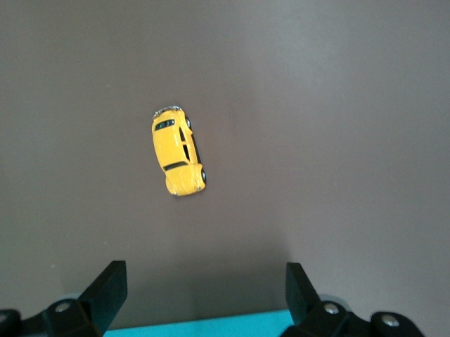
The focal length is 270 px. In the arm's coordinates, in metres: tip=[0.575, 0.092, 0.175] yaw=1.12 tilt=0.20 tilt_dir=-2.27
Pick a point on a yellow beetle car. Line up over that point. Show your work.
Yellow beetle car: at (174, 142)
Where the gripper would land: (243, 207)
Offset right in the picture: about -0.073 m
Offset up in the picture: about 0.081 m
Picture right, in the arm's axes = (cos(yaw), sin(yaw)) = (cos(1.12), sin(1.12)) = (0.436, 0.900)
Picture up, in the arm's axes = (-sin(yaw), cos(yaw)) = (-0.900, 0.436)
Move = offset right * picture right + offset up * picture up = -0.073 * (0.436, 0.900) + 0.081 * (-0.900, 0.436) = (-0.105, -0.030) m
Goal = tip + move = (0.575, 0.092) + (-0.105, -0.030) = (0.470, 0.062) m
Length of the move = sqrt((-0.105)^2 + (-0.030)^2) = 0.109 m
Lined up before the move (within 0.02 m)? 0.109 >= 0.02, so no
